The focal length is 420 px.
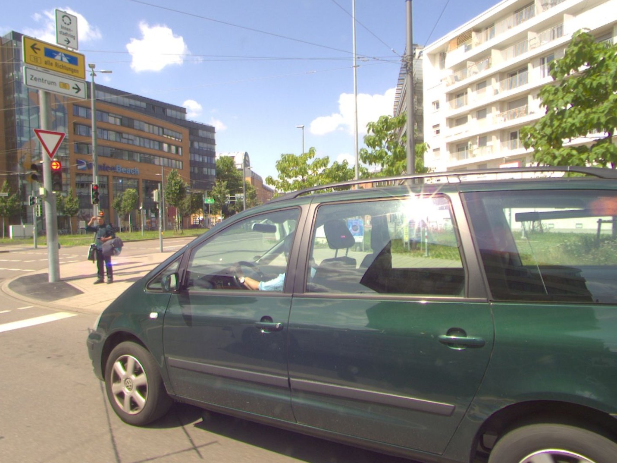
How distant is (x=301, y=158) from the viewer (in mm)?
29021

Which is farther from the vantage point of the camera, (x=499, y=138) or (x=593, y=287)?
(x=499, y=138)

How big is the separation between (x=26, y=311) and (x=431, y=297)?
7.36 meters

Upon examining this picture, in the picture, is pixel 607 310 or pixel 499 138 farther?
pixel 499 138

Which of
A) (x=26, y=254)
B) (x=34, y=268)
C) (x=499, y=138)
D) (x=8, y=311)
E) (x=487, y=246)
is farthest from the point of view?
(x=499, y=138)

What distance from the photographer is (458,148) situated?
49863 millimetres

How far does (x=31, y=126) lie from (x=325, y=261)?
11.6 metres

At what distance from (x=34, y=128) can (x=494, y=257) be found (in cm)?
1213

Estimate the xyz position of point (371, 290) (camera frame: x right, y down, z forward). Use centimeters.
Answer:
(47, 43, 327)

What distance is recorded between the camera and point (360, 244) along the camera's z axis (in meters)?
2.70

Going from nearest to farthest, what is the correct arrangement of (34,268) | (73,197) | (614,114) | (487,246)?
1. (487,246)
2. (614,114)
3. (34,268)
4. (73,197)

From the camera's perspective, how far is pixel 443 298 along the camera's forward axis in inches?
144

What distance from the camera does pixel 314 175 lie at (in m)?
28.9

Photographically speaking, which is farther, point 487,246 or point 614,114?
point 614,114

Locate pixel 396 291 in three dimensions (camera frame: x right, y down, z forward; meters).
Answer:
(0.77, 0.51, 3.81)

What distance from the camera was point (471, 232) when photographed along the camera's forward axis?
83.9 inches

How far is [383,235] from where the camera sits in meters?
3.75

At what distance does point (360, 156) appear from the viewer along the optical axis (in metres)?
19.4

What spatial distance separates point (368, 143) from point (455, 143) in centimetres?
3442

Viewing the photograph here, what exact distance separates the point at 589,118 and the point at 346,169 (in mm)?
25926

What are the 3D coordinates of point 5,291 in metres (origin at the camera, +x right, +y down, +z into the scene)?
(-7.38, 1.41, 9.87)

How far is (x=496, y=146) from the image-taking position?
4361 cm

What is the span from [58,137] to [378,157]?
12.6m
